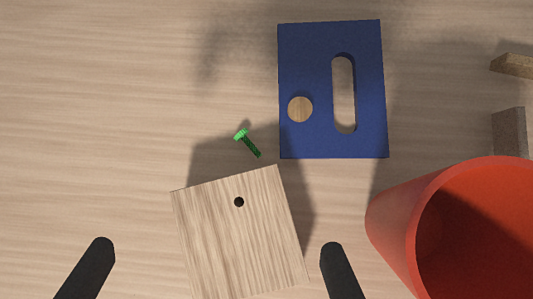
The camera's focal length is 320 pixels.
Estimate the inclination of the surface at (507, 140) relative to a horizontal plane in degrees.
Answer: 90
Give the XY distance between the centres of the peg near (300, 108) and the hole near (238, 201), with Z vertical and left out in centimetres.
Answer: 8.9
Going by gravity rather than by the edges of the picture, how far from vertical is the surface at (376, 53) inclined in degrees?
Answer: 90
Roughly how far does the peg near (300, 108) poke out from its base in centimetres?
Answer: 0.8
